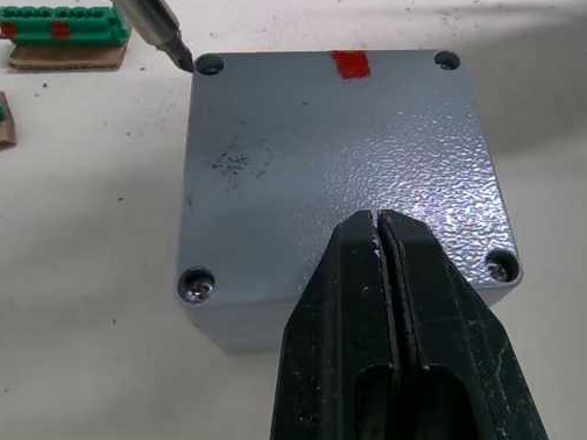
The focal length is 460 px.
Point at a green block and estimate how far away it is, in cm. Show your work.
Location: (26, 26)
Opposite edges: (62, 7), (62, 44)
Size in the image = 44 - 7 = 37 px
Actual size ≈ 1.5 cm
Distance from the camera = focal length * actual size / size in the image = 460 * 1.5 / 37 = 18.6 cm
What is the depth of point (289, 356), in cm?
6.2
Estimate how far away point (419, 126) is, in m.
0.12
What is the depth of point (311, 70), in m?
0.12
